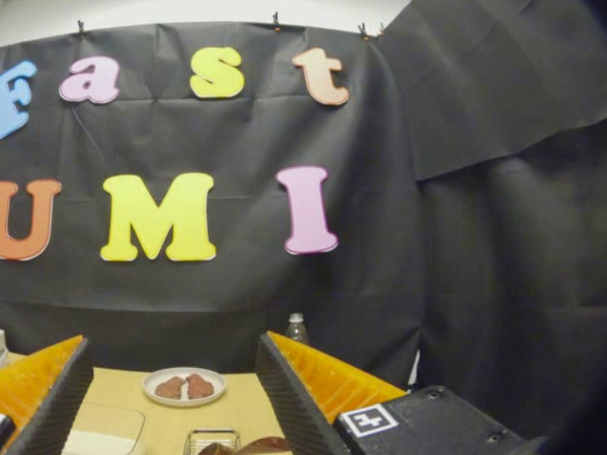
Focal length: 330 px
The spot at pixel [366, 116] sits 45.9 inches from the camera.
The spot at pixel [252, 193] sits 40.6 inches from the camera.
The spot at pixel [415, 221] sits 45.3 inches from the camera.
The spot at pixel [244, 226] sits 39.7 inches from the camera.
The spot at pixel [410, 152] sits 46.8 inches from the camera.
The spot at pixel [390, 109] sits 47.1 inches from the camera.
